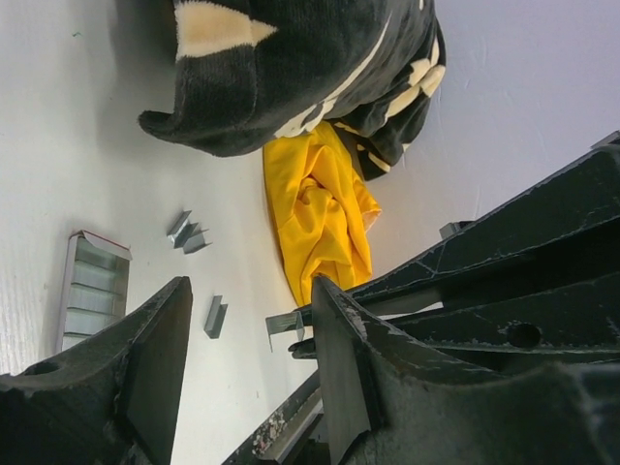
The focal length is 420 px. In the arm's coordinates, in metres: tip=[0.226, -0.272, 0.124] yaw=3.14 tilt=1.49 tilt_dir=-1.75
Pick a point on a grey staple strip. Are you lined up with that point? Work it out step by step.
Grey staple strip: pixel (282, 325)
Where the gripper would land if lowered vertically: (20, 326)
Error right in the image ≈ 0.028 m
Error up in the image ≈ -0.007 m
Image right, in the arm's axes = (cos(yaw), sin(yaw)) = (cos(3.14), sin(3.14)) = (-1.000, 0.002)
Image up, in the arm's axes = (-sin(yaw), cos(yaw)) = (-0.002, -1.000)
Move = error right * image right + error up * image up = 0.028 * (-1.000, 0.002) + (-0.007) * (-0.002, -1.000) = (-0.028, 0.007) m
Target = tip + move = (0.226, -0.272) + (-0.028, 0.007) = (0.198, -0.265) m
Distance to move = sqrt((-0.028)^2 + 0.007^2) = 0.029 m
Lined up (within 0.02 m)? 0.029 >= 0.02, so no
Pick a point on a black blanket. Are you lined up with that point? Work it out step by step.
Black blanket: pixel (275, 68)
Where the gripper would land if lowered vertically: (20, 326)
Error right in the image ≈ 0.030 m
Error up in the image ≈ 0.145 m
Image right, in the arm's axes = (cos(yaw), sin(yaw)) = (cos(3.14), sin(3.14)) = (-1.000, 0.002)
Image up, in the arm's axes = (-sin(yaw), cos(yaw)) = (-0.002, -1.000)
Move = error right * image right + error up * image up = 0.030 * (-1.000, 0.002) + 0.145 * (-0.002, -1.000) = (-0.030, -0.145) m
Target = tip + move = (0.226, -0.272) + (-0.030, -0.145) = (0.196, -0.417) m
Distance to move = sqrt((-0.030)^2 + (-0.145)^2) = 0.148 m
Lined up (within 0.02 m)? 0.148 >= 0.02, so no
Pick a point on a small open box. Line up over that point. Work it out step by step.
Small open box: pixel (93, 292)
Where the gripper would land if lowered vertically: (20, 326)
Error right in the image ≈ 0.032 m
Error up in the image ≈ 0.026 m
Image right, in the arm's axes = (cos(yaw), sin(yaw)) = (cos(3.14), sin(3.14)) = (-1.000, 0.002)
Image up, in the arm's axes = (-sin(yaw), cos(yaw)) = (-0.002, -1.000)
Move = error right * image right + error up * image up = 0.032 * (-1.000, 0.002) + 0.026 * (-0.002, -1.000) = (-0.032, -0.026) m
Target = tip + move = (0.226, -0.272) + (-0.032, -0.026) = (0.194, -0.298) m
Distance to move = sqrt((-0.032)^2 + (-0.026)^2) = 0.041 m
Lined up before moving (within 0.02 m)? 0.041 >= 0.02, so no
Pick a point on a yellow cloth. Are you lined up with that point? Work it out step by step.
Yellow cloth: pixel (325, 207)
Where the gripper would land if lowered vertically: (20, 326)
Error right in the image ≈ 0.316 m
Error up in the image ≈ 0.224 m
Image right, in the arm's axes = (cos(yaw), sin(yaw)) = (cos(3.14), sin(3.14)) = (-1.000, 0.002)
Image up, in the arm's axes = (-sin(yaw), cos(yaw)) = (-0.002, -1.000)
Move = error right * image right + error up * image up = 0.316 * (-1.000, 0.002) + 0.224 * (-0.002, -1.000) = (-0.316, -0.223) m
Target = tip + move = (0.226, -0.272) + (-0.316, -0.223) = (-0.090, -0.495) m
Distance to move = sqrt((-0.316)^2 + (-0.223)^2) = 0.387 m
Lined up (within 0.02 m)? 0.387 >= 0.02, so no
